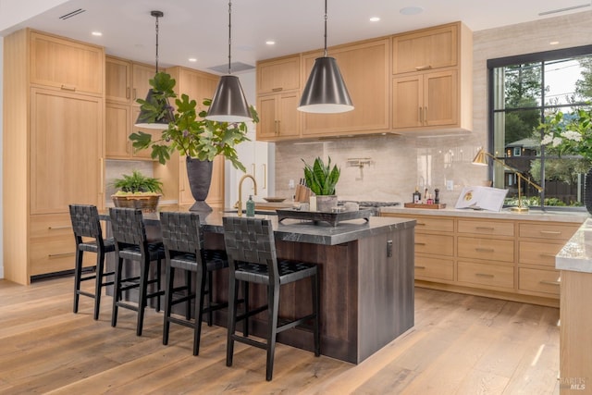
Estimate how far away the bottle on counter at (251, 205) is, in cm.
343.8
